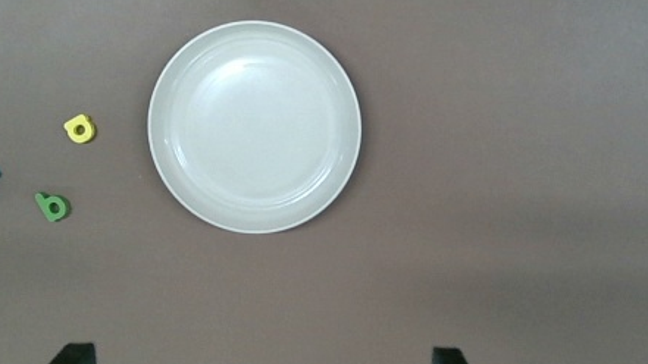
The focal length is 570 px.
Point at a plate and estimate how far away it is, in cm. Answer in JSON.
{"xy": [254, 118], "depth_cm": 54.5}
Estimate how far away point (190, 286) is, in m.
0.577
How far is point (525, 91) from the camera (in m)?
0.535
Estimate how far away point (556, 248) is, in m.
0.553
